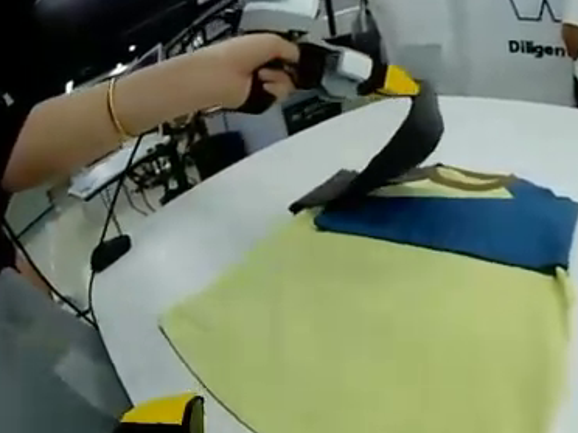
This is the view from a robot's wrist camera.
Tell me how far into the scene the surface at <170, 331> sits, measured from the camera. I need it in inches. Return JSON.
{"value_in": 12.8}
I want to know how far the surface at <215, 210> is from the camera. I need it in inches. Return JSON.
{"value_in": 23.4}
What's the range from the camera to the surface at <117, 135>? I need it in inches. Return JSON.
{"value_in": 9.8}
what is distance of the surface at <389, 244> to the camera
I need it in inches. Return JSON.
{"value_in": 13.2}
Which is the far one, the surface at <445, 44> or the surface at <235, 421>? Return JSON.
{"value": "surface at <445, 44>"}
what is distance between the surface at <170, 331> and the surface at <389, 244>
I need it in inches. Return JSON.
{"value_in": 10.1}
